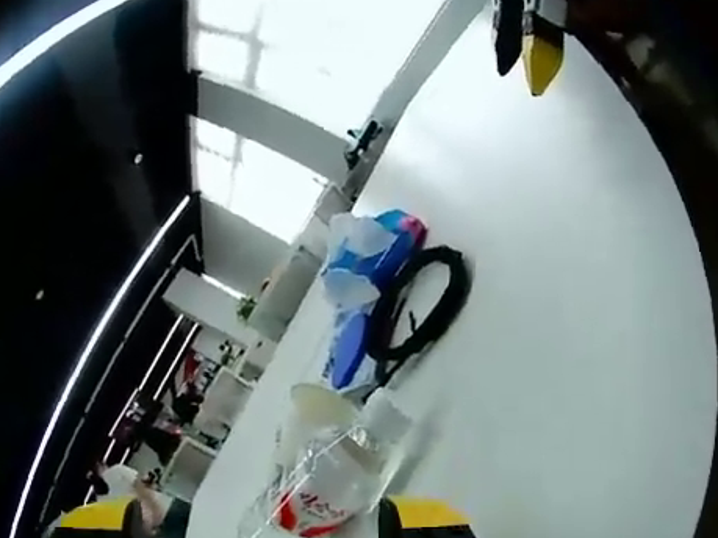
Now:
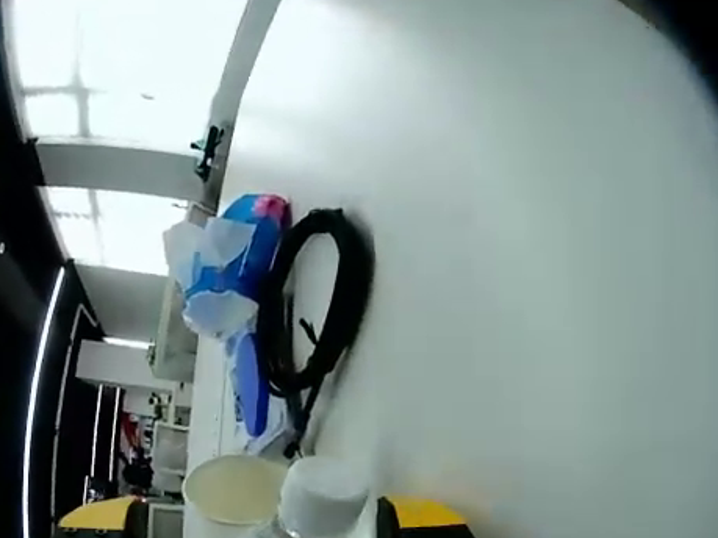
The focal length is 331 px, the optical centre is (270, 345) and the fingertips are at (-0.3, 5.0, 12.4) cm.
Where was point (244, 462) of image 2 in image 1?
[330, 394]
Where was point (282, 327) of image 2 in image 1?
[389, 317]
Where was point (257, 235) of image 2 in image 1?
[396, 244]
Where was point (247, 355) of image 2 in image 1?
[355, 328]
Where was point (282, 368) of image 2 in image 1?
[382, 342]
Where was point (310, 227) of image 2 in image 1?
[436, 256]
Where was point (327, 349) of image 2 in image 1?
[419, 339]
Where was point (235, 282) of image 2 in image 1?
[370, 271]
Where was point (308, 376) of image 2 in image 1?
[399, 352]
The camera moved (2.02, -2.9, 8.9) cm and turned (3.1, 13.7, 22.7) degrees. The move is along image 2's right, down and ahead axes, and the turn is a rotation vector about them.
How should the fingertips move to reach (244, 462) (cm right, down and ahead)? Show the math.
Match in image 1: (330, 394)
Lens distortion: too large to triangulate
Depth ≈ 23.2 cm
Right of the camera ≈ -1.9 cm
Down from the camera ≈ 8.6 cm
Offset = (right, down, depth) - fingertips = (-1.9, 8.6, 23.2) - (-0.3, 5.0, 12.4) = (-1.6, 3.6, 10.8) cm
Between the fingers? no
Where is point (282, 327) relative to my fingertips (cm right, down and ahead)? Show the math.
Match in image 1: (389, 317)
Lens distortion: too large to triangulate
Depth ≈ 27.9 cm
Right of the camera = (x - centre x) * depth / focal length = (282 - 270) * 27.9 / 331 = 1.0 cm
Down from the camera = (y - centre y) * depth / focal length = (327 - 345) * 27.9 / 331 = -1.5 cm
Offset = (right, down, depth) - fingertips = (1.0, -1.5, 27.9) - (-0.3, 5.0, 12.4) = (1.3, -6.5, 15.5) cm
Between the fingers? no
